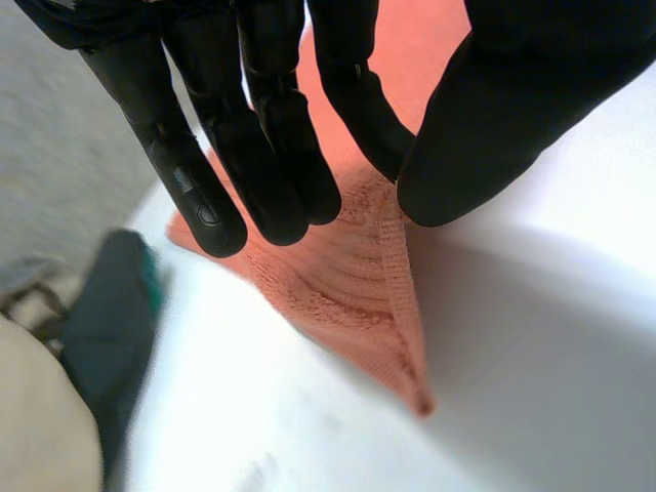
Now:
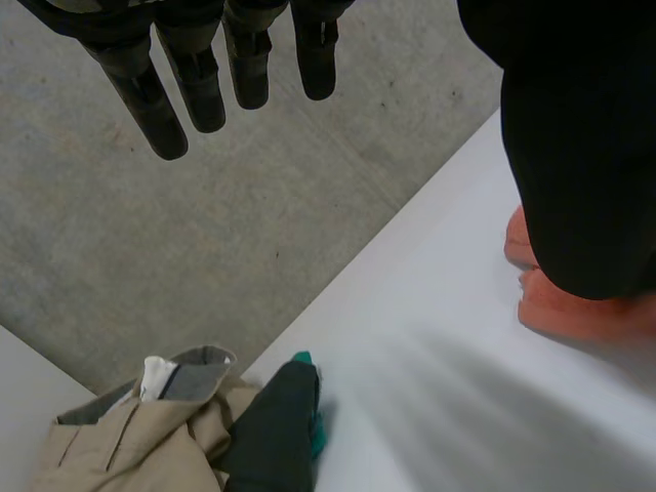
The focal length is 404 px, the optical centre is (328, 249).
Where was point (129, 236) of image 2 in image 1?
out of view
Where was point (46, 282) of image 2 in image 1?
out of view
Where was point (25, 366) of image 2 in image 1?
out of view
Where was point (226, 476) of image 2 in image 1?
[57, 343]
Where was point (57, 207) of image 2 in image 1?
out of view
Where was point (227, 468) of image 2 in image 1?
[58, 339]
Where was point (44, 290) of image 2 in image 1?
out of view
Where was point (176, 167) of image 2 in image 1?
out of view
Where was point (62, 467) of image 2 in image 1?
out of view
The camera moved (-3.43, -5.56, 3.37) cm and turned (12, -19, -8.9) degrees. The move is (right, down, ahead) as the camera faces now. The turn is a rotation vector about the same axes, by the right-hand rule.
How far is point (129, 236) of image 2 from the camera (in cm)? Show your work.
Same point in image 1: out of view, so can't triangulate
Estimated depth ≈ 62.5 cm
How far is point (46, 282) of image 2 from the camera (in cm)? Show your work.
Same point in image 1: out of view, so can't triangulate
Estimated depth ≈ 60.8 cm
